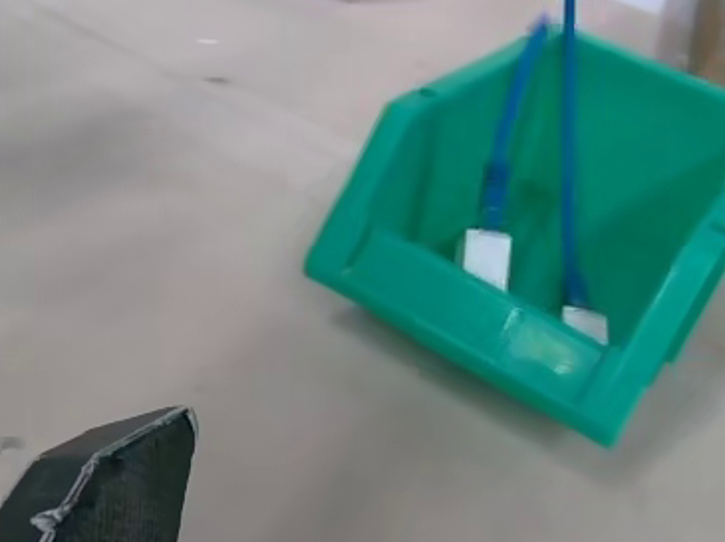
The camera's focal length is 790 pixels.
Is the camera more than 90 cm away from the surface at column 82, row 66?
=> nope
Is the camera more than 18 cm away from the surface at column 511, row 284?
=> yep
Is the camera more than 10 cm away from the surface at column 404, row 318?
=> yep
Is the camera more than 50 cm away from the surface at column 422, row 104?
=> nope
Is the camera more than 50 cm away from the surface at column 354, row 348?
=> nope
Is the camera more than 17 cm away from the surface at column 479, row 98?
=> yep
